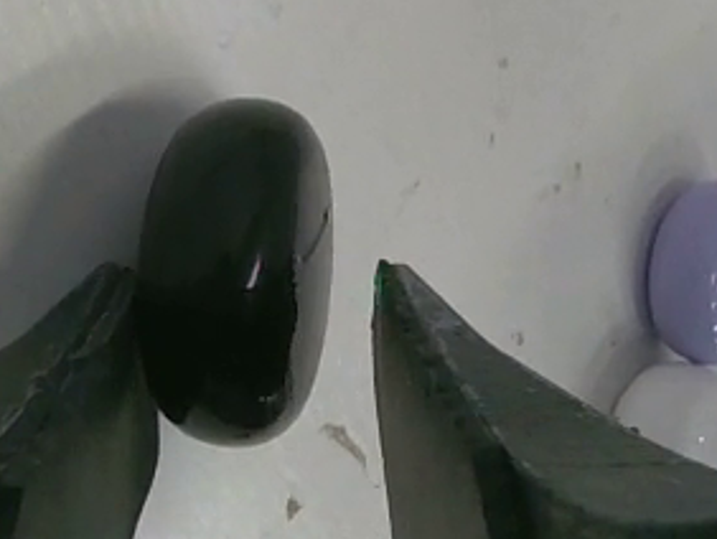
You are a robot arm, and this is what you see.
which is deeper point 418,1 or point 634,273 -> Point 634,273
Which of these is closer to the viewer: point 153,479 or point 629,474? -> Point 629,474
Give me the depth of point 464,303. (in inches) Round it. -> 9 inches
dist point 418,1 to point 575,372? (in inches) Round it. -> 4 inches
What's the z-distance of point 687,115 from the camera? (in inches) Round it. -> 11 inches
